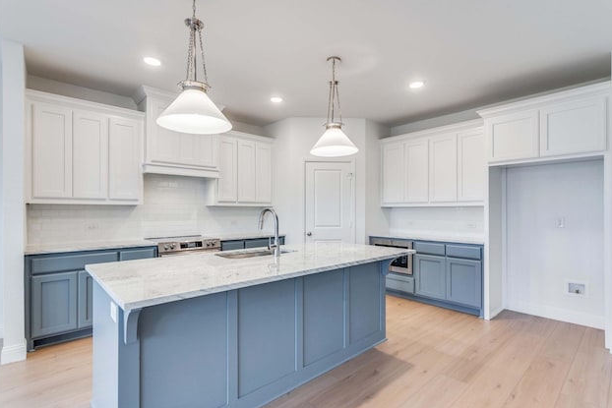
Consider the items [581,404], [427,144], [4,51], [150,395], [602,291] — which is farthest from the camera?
[427,144]

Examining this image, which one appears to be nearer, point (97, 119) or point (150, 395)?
point (150, 395)

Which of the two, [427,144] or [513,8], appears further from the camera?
[427,144]

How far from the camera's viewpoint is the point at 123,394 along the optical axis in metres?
1.56

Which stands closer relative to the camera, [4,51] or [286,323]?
[286,323]

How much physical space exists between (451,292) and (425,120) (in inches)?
102

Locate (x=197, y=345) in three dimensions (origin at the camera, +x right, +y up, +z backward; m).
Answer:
(-0.61, -0.80, -1.80)

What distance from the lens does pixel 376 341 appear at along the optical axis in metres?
2.99

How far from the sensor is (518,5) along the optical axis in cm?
215

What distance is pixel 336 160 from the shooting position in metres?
4.84

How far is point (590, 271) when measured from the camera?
11.3 ft

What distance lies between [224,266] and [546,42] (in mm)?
3128

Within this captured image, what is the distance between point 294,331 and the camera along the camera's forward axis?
229 cm

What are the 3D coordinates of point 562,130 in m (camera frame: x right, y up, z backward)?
(2.57, 0.74, -3.15)

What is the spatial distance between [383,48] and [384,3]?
628mm

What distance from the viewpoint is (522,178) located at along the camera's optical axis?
3918mm

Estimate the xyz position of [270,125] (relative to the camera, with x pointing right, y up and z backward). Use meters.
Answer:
(-0.59, 1.31, -5.27)

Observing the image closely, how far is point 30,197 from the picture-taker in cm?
304

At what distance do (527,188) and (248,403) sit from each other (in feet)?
12.8

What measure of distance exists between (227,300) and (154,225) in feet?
8.86

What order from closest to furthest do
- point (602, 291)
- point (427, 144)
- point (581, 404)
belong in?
point (581, 404)
point (602, 291)
point (427, 144)

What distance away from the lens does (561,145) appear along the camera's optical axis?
3153mm

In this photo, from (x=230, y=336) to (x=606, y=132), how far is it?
12.0 ft
